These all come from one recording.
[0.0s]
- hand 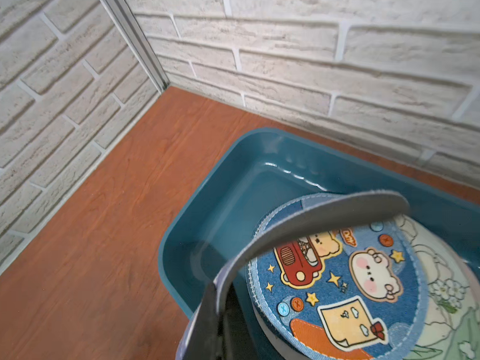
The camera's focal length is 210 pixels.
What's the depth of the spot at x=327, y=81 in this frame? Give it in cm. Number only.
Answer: 30.9
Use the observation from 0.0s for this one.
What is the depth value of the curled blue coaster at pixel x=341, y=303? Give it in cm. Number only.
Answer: 24.6
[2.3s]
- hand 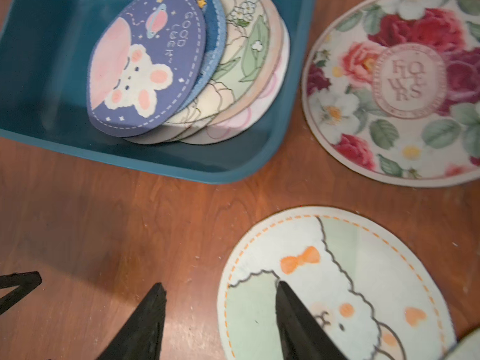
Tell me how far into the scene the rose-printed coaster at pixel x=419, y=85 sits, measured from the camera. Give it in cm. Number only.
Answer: 19.7
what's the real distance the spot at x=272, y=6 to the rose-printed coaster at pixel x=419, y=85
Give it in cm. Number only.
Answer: 15.8
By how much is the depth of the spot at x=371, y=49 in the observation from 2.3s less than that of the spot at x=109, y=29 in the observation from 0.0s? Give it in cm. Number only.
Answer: 25.9
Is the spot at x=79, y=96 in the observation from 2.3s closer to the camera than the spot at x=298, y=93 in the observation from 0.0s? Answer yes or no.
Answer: yes
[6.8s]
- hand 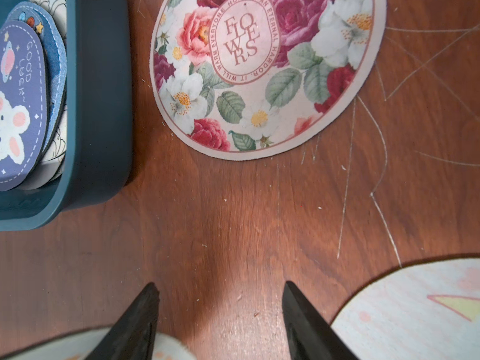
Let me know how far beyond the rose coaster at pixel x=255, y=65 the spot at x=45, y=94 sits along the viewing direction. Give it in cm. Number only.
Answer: 2.9
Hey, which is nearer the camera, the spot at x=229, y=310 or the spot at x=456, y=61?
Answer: spot at x=456, y=61
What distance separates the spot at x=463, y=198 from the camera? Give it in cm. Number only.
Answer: 12.8
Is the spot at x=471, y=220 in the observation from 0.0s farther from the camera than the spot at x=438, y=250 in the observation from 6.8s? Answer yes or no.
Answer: yes
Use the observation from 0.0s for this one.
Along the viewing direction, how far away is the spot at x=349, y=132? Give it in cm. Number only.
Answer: 35.0
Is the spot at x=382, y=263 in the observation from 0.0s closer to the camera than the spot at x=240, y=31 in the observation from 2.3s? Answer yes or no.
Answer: no
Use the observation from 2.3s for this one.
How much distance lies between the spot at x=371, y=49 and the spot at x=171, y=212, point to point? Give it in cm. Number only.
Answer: 25.0
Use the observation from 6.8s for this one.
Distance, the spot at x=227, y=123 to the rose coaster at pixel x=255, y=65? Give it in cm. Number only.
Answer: 4.5
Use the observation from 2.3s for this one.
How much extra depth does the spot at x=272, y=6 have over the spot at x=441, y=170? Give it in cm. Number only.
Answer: 4.3
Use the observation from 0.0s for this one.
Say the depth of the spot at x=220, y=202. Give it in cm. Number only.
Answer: 35.2
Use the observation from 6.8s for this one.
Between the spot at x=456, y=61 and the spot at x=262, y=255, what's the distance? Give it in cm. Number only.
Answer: 15.9
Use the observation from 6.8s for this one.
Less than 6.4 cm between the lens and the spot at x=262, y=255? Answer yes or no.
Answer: no
